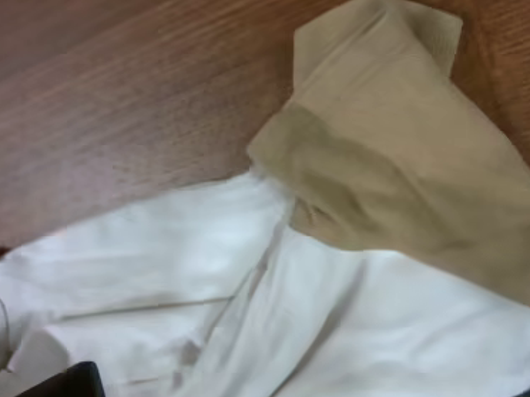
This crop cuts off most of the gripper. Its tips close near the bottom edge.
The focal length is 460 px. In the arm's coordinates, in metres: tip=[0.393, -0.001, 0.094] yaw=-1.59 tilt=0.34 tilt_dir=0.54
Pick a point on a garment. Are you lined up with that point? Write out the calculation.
Garment: pixel (309, 283)
Going straight down, the gripper lands at: (382, 268)
Offset right in the picture ≈ -0.032 m
Offset up in the picture ≈ -0.009 m
Picture right, in the arm's axes = (cos(yaw), sin(yaw)) = (cos(-1.59), sin(-1.59)) = (-0.019, -1.000)
Picture up, in the arm's axes = (-sin(yaw), cos(yaw)) = (1.000, -0.019)
Move = offset right * picture right + offset up * picture up = -0.032 * (-0.019, -1.000) + (-0.009) * (1.000, -0.019) = (-0.008, 0.032) m
New position = tip + move = (0.393, -0.001) + (-0.008, 0.032) = (0.385, 0.031) m
Distance to move = sqrt((-0.008)^2 + 0.032^2) = 0.033 m
Lined up (within 0.02 m)? 0.033 >= 0.02, so no
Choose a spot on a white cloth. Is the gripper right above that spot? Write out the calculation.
White cloth: pixel (241, 323)
Going straight down, the gripper lands at: (382, 268)
Offset right in the picture ≈ -0.062 m
Offset up in the picture ≈ -0.029 m
Picture right, in the arm's axes = (cos(yaw), sin(yaw)) = (cos(-1.59), sin(-1.59)) = (-0.019, -1.000)
Picture up, in the arm's axes = (-sin(yaw), cos(yaw)) = (1.000, -0.019)
Move = offset right * picture right + offset up * picture up = -0.062 * (-0.019, -1.000) + (-0.029) * (1.000, -0.019) = (-0.028, 0.063) m
New position = tip + move = (0.393, -0.001) + (-0.028, 0.063) = (0.365, 0.062) m
Distance to move = sqrt((-0.028)^2 + 0.063^2) = 0.069 m
Lined up (within 0.02 m)? 0.069 >= 0.02, so no
